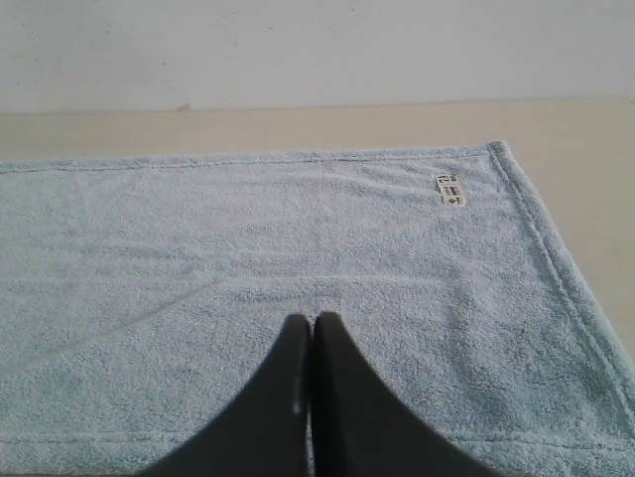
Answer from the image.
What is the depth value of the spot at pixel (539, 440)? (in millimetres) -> Roughly 269 millimetres.
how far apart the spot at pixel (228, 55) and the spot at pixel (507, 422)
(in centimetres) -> Roughly 51.6 centimetres.
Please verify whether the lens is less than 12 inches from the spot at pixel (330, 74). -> No.
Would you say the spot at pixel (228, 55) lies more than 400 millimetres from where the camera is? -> Yes.
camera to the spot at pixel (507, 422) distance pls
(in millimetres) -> Roughly 279 millimetres.
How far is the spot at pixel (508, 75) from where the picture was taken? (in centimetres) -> Roughly 63.1 centimetres.
